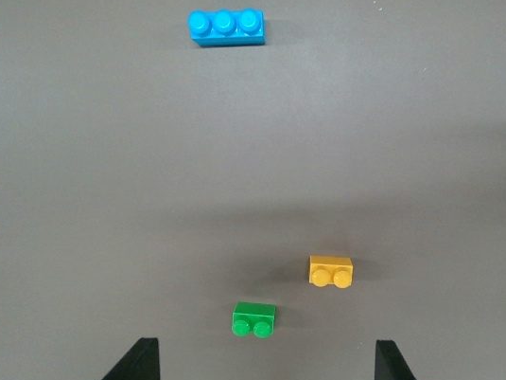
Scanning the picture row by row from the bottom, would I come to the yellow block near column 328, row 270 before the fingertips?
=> No.
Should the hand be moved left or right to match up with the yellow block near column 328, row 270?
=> In the photo, the yellow block near column 328, row 270 is found to the right of the gripper.
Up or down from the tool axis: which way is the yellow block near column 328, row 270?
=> In the tool frame, the vertical direction toward the yellow block near column 328, row 270 is down.
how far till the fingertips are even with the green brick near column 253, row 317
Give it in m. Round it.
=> The approach depth from the fingertips to the green brick near column 253, row 317 is about 0.38m.
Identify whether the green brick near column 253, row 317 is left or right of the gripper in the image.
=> The side of the gripper that the green brick near column 253, row 317 is on is the left.
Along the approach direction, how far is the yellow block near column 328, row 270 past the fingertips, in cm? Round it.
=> The along-axis distance from the fingertips to the yellow block near column 328, row 270 works out to 36cm.
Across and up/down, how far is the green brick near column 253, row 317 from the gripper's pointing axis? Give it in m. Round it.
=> Aligning the claw with the green brick near column 253, row 317 in the gripper's frame takes 0.05m to the left and 0.14m down.
